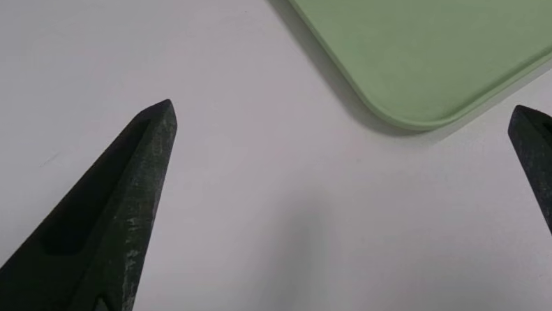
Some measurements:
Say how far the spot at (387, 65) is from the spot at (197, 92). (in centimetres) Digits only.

10.2

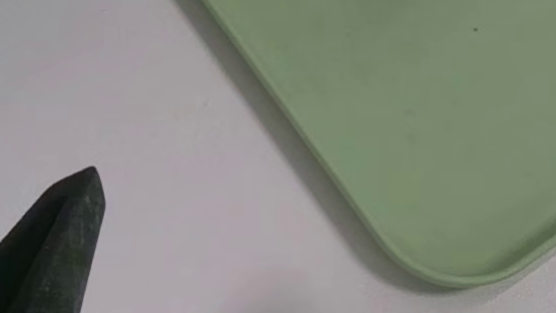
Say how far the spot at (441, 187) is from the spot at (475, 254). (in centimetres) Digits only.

2.8

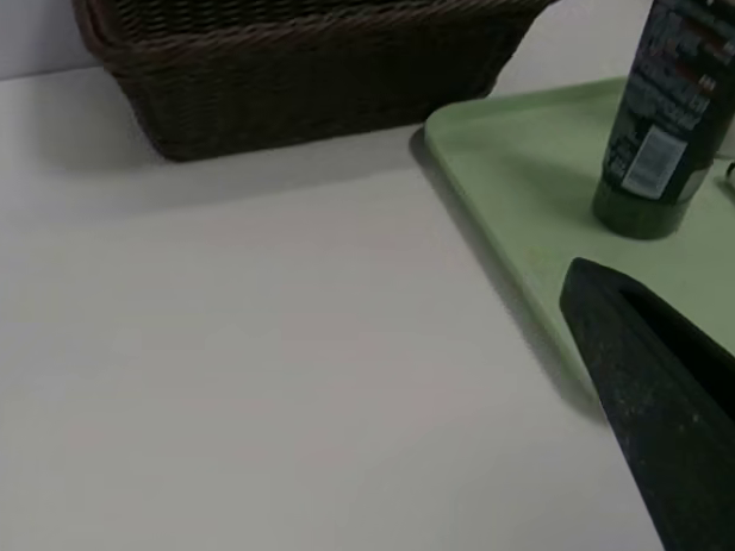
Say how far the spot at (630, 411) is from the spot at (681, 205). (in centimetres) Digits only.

35.6

